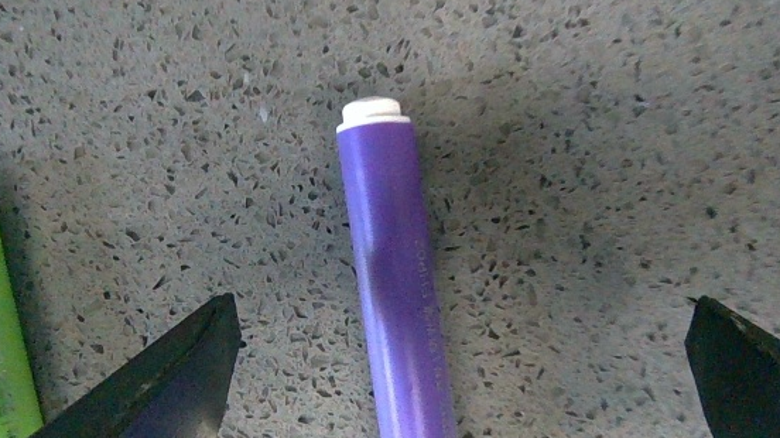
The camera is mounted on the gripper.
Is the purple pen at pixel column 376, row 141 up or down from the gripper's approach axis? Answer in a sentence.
In the gripper's frame, pointing straight at the purple pen at pixel column 376, row 141 requires the gripper to move up.

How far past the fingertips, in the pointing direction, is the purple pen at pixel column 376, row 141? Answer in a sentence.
The remaining forward travel before the fingers are even with the purple pen at pixel column 376, row 141 is 21 mm.

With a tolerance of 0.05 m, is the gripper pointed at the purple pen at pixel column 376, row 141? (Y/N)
Y

